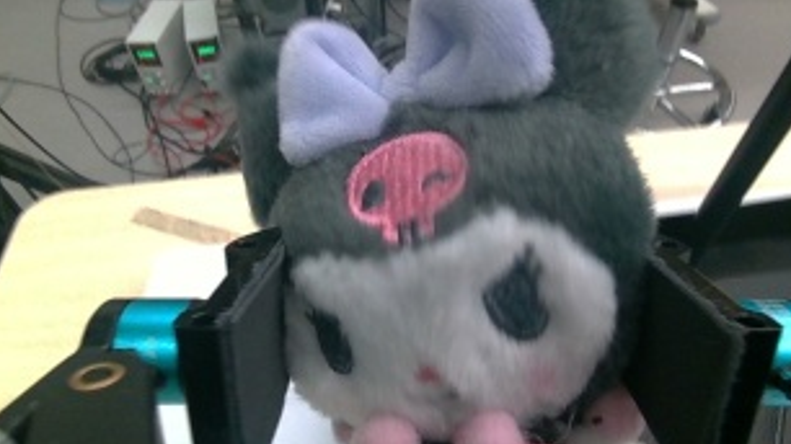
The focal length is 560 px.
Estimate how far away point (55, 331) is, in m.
0.270
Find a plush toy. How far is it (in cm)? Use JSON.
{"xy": [448, 274], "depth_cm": 8.5}
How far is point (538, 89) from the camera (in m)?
0.093
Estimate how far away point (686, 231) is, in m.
0.238
